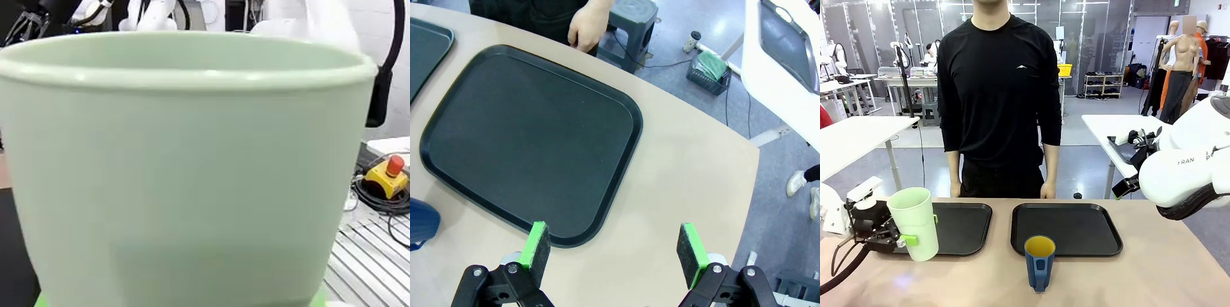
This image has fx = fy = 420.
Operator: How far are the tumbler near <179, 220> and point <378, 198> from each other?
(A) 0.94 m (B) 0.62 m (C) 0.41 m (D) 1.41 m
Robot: A
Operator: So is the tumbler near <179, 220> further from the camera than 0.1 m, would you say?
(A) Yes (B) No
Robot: B
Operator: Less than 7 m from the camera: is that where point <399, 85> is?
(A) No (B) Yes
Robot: B
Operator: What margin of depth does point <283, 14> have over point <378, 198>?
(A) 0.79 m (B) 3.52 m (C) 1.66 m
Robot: B
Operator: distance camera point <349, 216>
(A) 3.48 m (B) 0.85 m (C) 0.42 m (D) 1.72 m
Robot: B
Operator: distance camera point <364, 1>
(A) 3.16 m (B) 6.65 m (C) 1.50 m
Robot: A
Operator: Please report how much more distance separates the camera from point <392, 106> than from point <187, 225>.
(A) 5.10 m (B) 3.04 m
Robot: B
